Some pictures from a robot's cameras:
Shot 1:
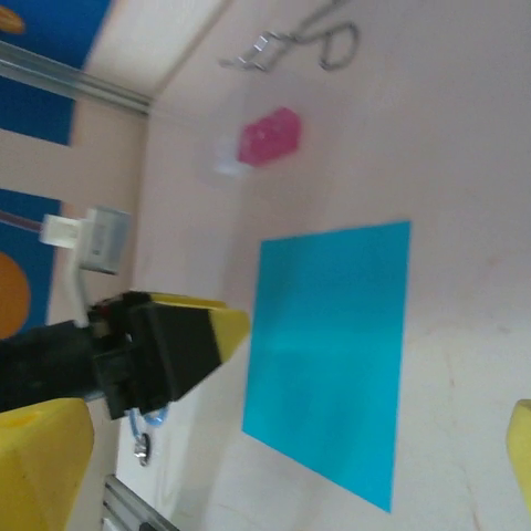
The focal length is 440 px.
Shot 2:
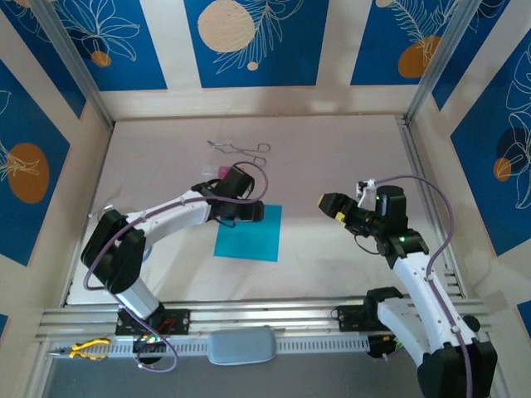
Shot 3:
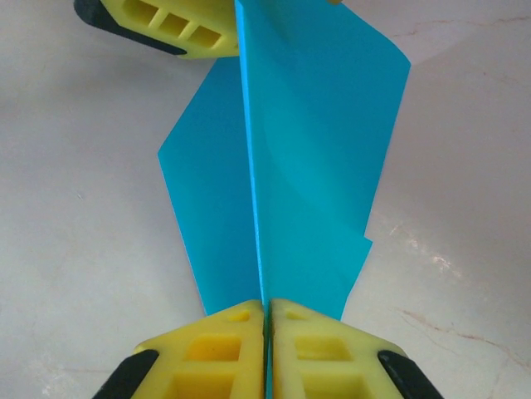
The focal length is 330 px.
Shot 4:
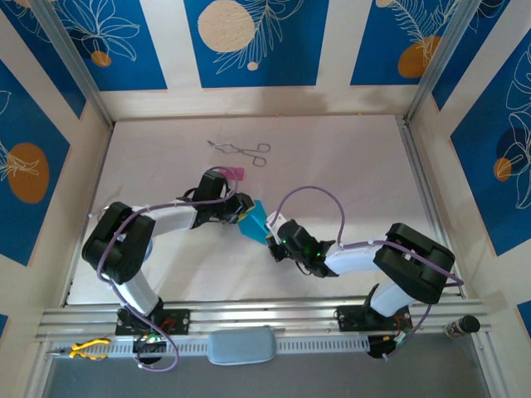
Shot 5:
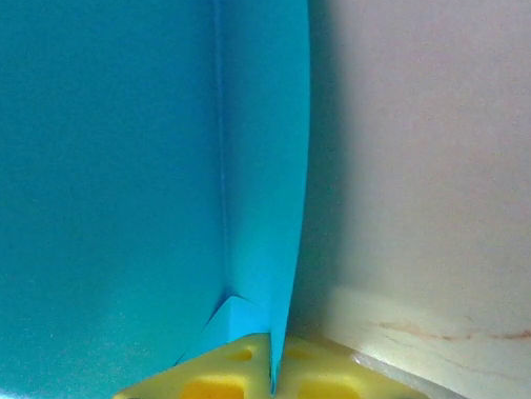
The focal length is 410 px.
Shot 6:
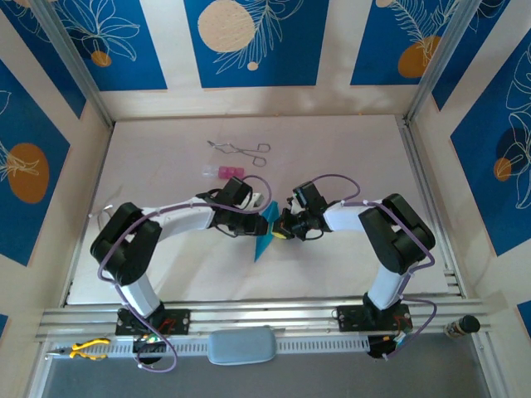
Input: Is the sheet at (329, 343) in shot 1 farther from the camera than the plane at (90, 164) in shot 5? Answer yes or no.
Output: yes
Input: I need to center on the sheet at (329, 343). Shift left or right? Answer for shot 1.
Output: right
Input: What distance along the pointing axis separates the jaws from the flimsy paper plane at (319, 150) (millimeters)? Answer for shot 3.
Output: about 69 mm
